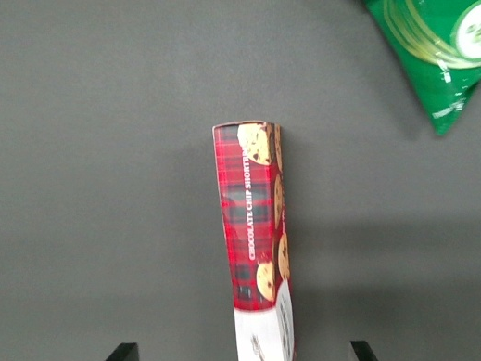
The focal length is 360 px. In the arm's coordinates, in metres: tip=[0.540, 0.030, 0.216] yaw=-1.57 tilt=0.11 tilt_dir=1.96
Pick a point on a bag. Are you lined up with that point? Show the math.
Bag: pixel (450, 42)
Where the gripper would land: (266, 263)
Offset right in the picture ≈ 0.135 m
Offset up in the picture ≈ 0.163 m
Picture right, in the arm's axes = (cos(yaw), sin(yaw)) = (cos(-1.57), sin(-1.57)) = (0.001, -1.000)
Picture up, in the arm's axes = (-sin(yaw), cos(yaw)) = (1.000, 0.001)
Move = offset right · picture right + offset up · picture up = 0.135 · (0.001, -1.000) + 0.163 · (1.000, 0.001) = (0.163, -0.135) m
Target = tip + move = (0.540, 0.030) + (0.163, -0.135) = (0.703, -0.105) m
Distance to move = √(0.163² + (-0.135)²) = 0.212 m
Lined up (within 0.02 m)? 0.212 ≥ 0.02, so no
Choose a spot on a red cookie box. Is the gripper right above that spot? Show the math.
Red cookie box: pixel (258, 270)
Where the gripper would land: (266, 263)
Offset right in the picture ≈ -0.006 m
Offset up in the picture ≈ -0.005 m
Picture right, in the arm's axes = (cos(yaw), sin(yaw)) = (cos(-1.57), sin(-1.57)) = (0.001, -1.000)
Picture up, in the arm's axes = (-sin(yaw), cos(yaw)) = (1.000, 0.001)
Move = offset right · picture right + offset up · picture up = -0.006 · (0.001, -1.000) + (-0.005) · (1.000, 0.001) = (-0.005, 0.006) m
Target = tip + move = (0.540, 0.030) + (-0.005, 0.006) = (0.535, 0.036) m
Distance to move = √((-0.005)² + 0.006²) = 0.008 m
Lined up (within 0.02 m)? 0.008 < 0.02, so yes
